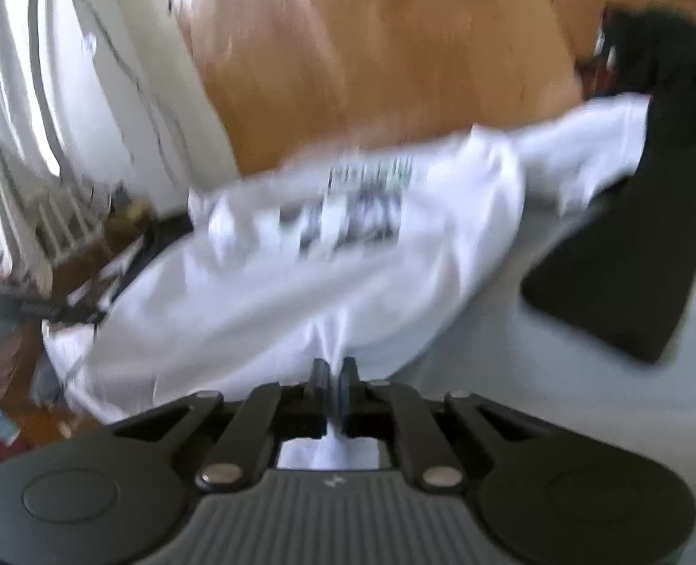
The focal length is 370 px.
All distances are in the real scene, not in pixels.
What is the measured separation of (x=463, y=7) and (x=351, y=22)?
20.5cm

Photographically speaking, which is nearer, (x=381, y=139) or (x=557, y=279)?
(x=557, y=279)

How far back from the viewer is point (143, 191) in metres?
0.84

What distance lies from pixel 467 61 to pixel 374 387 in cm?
62.0

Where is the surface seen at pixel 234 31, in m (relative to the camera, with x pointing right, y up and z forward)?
(-0.233, 0.528, 0.623)

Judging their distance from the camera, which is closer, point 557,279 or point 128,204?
point 557,279

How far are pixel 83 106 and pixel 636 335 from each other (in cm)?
116.0

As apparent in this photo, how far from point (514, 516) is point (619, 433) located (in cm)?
14.5

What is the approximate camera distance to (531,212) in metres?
0.30

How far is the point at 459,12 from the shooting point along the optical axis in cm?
47.6

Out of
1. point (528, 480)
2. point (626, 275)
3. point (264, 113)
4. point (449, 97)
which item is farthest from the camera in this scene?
point (264, 113)

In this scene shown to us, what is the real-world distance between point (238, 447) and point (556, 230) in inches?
11.59

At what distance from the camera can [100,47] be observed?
2.149 feet

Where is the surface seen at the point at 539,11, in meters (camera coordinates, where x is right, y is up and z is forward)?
(0.314, 0.430, 0.415)

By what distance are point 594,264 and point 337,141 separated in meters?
0.60

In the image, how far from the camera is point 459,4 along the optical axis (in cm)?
46.6

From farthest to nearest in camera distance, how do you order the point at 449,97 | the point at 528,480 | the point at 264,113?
the point at 264,113
the point at 449,97
the point at 528,480

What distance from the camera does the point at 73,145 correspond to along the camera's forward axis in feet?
2.69

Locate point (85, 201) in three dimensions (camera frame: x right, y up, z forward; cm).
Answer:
(-75.7, 23.1, 85.8)

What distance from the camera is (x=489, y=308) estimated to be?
0.24 meters

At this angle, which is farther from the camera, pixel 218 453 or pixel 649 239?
pixel 649 239

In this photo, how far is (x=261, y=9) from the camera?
0.58 metres

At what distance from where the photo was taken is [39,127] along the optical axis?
2.591 feet
